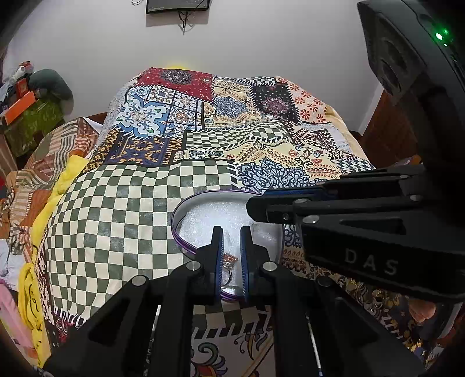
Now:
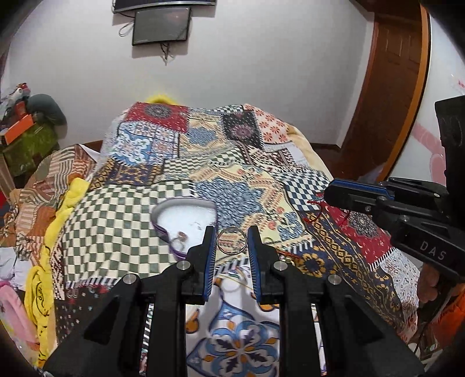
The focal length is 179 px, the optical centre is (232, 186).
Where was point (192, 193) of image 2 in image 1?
[234, 181]
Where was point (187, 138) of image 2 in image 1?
[213, 107]
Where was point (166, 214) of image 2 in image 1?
[198, 217]
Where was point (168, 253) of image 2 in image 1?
hidden
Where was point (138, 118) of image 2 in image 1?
[152, 83]
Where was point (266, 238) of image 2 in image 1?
hidden
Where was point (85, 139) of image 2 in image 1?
[93, 113]
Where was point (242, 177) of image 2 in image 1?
[296, 160]
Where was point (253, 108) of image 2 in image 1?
[286, 81]
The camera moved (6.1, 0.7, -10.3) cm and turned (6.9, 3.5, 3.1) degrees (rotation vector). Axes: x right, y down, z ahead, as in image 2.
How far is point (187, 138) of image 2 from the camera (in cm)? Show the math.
In image 1: (213, 107)
Lens distortion: too large to triangulate
Depth by eye ≈ 58.7 cm
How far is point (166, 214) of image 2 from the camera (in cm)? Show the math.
In image 1: (198, 217)
Lens distortion: small
With the camera's turn undone = (198, 217) rotated by (-6.9, -3.5, -3.1) degrees = (188, 243)
Parallax in y = 243 - 214 = 29 px
Pixels from centre = 243 - 186 = 57 px
Depth = (focal length * move down - pixels from centre * move ahead) / parallax = (179 * 0.7 - 57 * (-10.3)) / 29 = (125.3 - (-587.1)) / 29 = 712.4 / 29 = 24.6 cm
